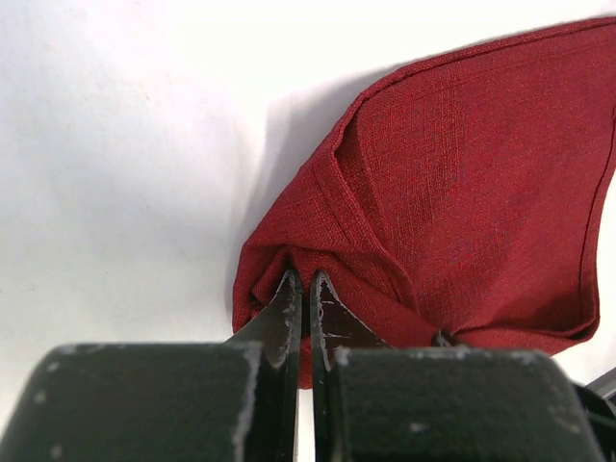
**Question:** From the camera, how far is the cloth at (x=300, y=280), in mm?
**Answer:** 136

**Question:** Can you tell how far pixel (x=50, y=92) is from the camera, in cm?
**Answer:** 10.1

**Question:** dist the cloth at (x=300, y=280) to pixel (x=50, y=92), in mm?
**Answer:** 93

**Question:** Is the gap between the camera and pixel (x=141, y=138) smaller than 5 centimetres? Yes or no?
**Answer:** No

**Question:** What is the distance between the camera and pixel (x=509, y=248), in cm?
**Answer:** 20.1

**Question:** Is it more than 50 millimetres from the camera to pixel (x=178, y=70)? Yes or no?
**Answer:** Yes

